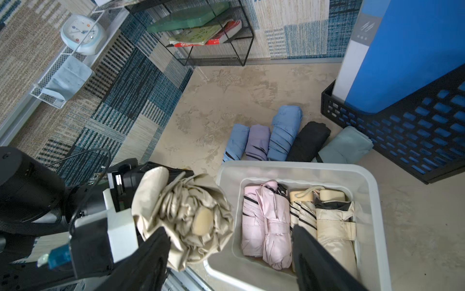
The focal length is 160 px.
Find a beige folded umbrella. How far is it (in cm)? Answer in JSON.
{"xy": [186, 216], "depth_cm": 14.7}
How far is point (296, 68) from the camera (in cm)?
58.0
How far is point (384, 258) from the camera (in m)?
0.224
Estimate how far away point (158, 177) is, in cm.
15.2
